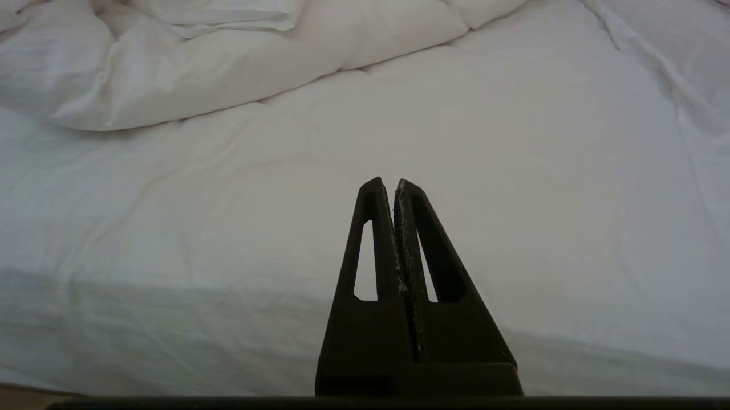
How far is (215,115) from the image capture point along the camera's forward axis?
0.507 meters

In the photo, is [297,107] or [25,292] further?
[297,107]

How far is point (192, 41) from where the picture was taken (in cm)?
50.0

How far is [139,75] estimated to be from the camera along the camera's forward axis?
44.1 cm

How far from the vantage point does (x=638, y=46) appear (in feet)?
2.042

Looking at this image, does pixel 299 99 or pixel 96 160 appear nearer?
pixel 96 160

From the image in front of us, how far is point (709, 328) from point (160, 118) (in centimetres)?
60.2

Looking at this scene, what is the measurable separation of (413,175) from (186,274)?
253 mm

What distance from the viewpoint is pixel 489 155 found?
44.3 centimetres

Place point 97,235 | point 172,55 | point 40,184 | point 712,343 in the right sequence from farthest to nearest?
point 172,55, point 40,184, point 97,235, point 712,343

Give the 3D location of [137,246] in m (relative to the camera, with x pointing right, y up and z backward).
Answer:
(-0.225, -0.037, -0.365)

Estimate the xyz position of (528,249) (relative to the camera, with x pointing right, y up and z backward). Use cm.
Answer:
(15.2, -3.7, -34.2)

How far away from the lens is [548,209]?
0.377 meters

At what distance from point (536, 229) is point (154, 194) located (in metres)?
0.400

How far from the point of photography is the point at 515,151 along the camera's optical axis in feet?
1.471

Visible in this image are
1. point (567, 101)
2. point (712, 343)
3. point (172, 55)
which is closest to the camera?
point (712, 343)

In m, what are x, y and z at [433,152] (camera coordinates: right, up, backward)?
(0.083, 0.069, -0.448)

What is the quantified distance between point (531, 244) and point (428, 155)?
159 mm

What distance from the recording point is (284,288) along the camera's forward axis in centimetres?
33.6

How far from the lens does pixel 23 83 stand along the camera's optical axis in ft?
1.259

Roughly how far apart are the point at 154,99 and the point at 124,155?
7.7 cm

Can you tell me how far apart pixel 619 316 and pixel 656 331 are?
0.028 meters

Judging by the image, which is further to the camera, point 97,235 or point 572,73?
point 572,73
